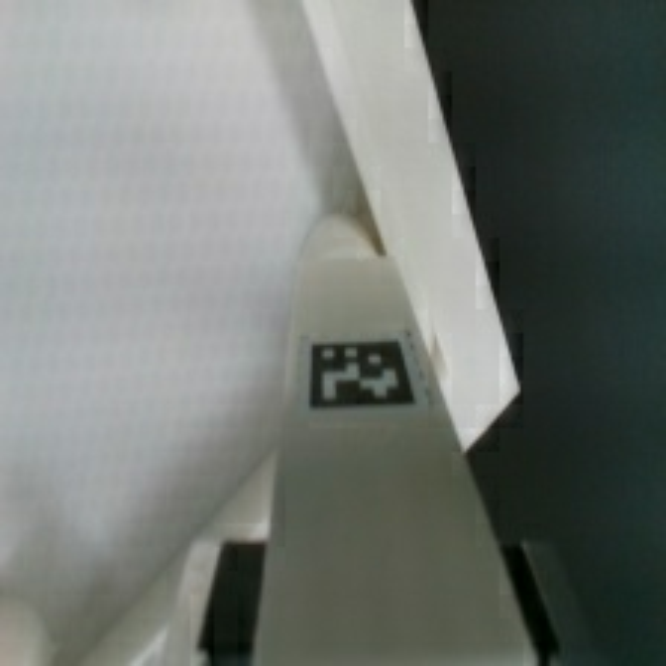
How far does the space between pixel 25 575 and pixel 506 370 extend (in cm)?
20.0

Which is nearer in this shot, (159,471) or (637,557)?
(159,471)

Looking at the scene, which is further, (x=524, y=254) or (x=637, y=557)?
(x=637, y=557)

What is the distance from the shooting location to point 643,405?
0.215 meters

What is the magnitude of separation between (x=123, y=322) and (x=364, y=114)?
103 mm

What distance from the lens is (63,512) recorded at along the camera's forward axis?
7.59 inches

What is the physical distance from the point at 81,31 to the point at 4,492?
0.109 metres

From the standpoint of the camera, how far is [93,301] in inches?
6.97

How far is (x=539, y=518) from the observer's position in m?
0.221

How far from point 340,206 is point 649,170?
0.417 ft

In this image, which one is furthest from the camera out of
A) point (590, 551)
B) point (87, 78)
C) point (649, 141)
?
point (590, 551)

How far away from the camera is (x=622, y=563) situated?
0.231 metres

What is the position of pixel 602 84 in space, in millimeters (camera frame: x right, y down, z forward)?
(102, -53, 183)

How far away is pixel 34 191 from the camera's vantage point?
167 millimetres

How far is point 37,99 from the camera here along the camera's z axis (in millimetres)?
161

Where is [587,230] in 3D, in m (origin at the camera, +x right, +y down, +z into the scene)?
(0.103, -0.023, 0.194)

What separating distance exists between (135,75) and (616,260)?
0.635ft

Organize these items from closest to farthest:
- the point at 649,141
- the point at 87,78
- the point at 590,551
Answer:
the point at 87,78 < the point at 649,141 < the point at 590,551

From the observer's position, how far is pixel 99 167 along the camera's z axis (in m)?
0.168

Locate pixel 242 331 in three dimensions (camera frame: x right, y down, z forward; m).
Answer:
(-0.038, 0.001, 0.186)

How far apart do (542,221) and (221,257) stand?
0.421 feet

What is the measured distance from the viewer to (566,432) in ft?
0.698

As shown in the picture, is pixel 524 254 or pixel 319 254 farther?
pixel 524 254
